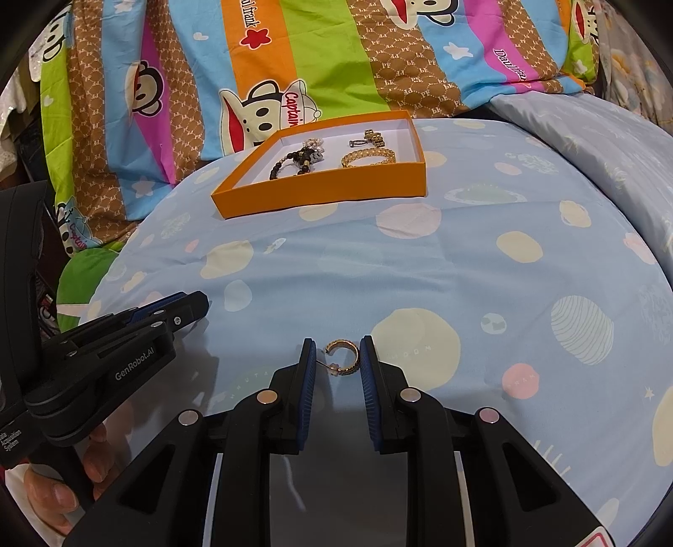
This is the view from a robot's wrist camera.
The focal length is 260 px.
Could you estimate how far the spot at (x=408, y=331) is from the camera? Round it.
~5 inches

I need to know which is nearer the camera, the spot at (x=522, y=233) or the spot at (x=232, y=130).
the spot at (x=522, y=233)

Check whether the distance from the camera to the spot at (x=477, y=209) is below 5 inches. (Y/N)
N

